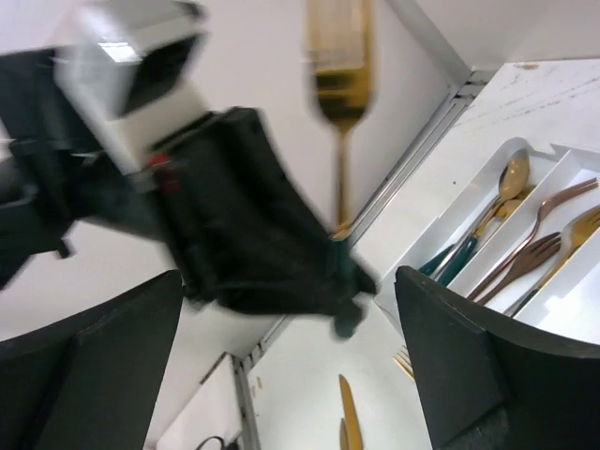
> Which side edge of the frame is the tray at pixel x=565, y=309 farthest from: right or left?
left
> If a scanner moves across this frame right to left, which of the dark green handle at pixel x=461, y=258 or the fork at pixel x=340, y=37 gets scanned earlier?
the dark green handle
> To centre the dark green handle at pixel x=461, y=258, which direction would be counterproductive to pan, left or right?
left
> Is the claim 'the fork at pixel x=340, y=37 is nearer the camera than the dark green handle at pixel x=461, y=258' false?
no
> Which of the dark green handle at pixel x=461, y=258 or the fork at pixel x=340, y=37 could a straight wire from the camera reach using the shorter length?
the fork
